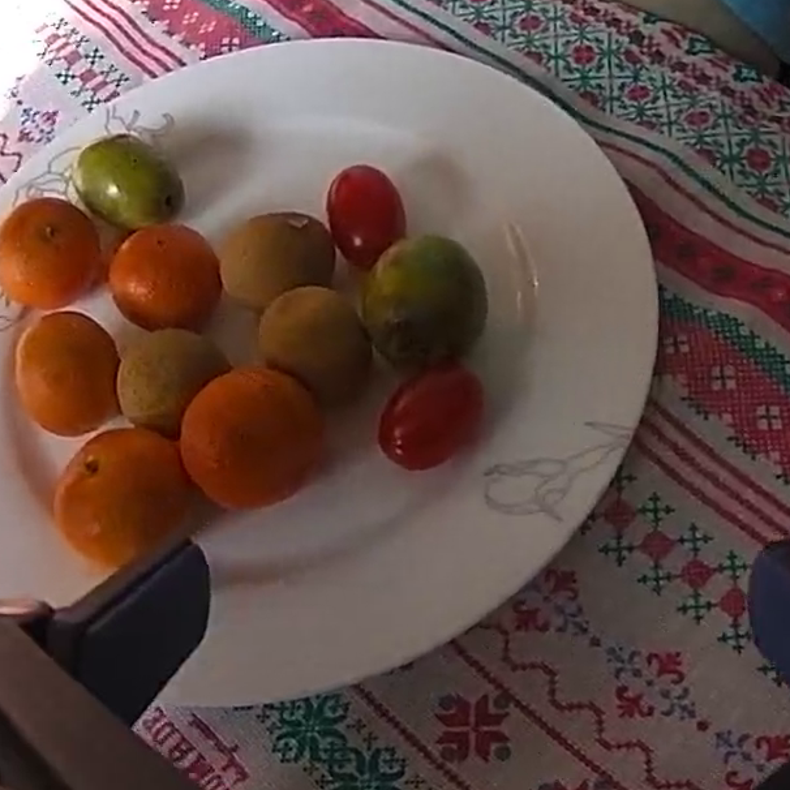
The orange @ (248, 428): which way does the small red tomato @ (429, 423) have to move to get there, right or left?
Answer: left
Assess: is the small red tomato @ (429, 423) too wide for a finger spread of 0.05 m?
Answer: nope
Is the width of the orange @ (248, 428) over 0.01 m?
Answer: yep
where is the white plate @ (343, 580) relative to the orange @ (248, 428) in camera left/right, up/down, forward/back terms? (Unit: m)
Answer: right: 0.020, down: 0.033, forward: 0.001
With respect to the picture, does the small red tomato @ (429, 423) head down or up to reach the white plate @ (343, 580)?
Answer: down
